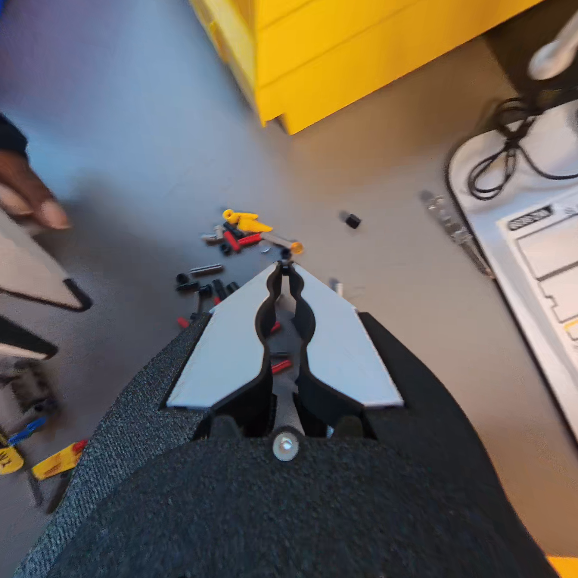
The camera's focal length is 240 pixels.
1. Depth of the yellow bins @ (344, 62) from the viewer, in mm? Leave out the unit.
142
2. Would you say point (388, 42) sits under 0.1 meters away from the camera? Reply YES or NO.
NO
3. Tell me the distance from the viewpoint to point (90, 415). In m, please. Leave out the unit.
0.172
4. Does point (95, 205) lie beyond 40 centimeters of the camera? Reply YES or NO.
NO
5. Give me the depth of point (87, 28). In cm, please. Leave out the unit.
22.6
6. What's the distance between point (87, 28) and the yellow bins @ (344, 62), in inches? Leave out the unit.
10.2
